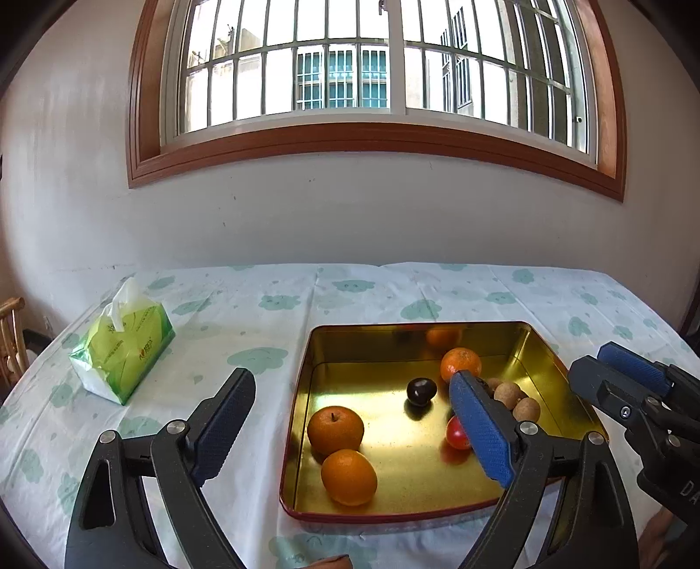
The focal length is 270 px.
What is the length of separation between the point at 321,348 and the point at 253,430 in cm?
10.3

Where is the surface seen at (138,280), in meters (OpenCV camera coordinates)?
(-0.474, -0.035, 0.461)

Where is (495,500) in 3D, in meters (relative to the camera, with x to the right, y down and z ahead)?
(0.080, 0.113, 0.101)

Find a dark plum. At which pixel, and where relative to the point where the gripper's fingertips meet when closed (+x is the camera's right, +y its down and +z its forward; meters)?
(421, 391), offset (0.061, 0.047, 0.086)

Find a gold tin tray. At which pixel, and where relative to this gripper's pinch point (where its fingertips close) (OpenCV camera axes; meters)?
(561,371), offset (0.195, 0.035, 0.056)

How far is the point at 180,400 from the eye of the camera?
0.217m

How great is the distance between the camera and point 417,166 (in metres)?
0.536

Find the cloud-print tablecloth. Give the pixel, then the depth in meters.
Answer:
[244,315], 0.359 meters

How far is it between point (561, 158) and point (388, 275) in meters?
0.586

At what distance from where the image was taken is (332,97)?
0.642m

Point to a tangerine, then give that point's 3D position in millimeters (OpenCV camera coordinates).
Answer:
(459, 362), at (100, 61, 231)

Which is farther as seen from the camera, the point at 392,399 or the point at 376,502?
the point at 392,399

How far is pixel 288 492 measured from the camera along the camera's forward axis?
0.416ft

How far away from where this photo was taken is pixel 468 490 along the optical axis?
14.7 centimetres

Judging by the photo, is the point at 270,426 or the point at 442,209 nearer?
the point at 270,426

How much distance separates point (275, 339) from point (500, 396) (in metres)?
0.250

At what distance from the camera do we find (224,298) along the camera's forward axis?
1.316 feet

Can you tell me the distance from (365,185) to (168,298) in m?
0.466

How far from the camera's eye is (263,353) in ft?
0.948

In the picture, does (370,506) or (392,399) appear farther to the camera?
(392,399)

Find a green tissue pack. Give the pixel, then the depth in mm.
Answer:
(124, 350), 210 mm

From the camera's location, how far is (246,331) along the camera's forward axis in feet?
1.068
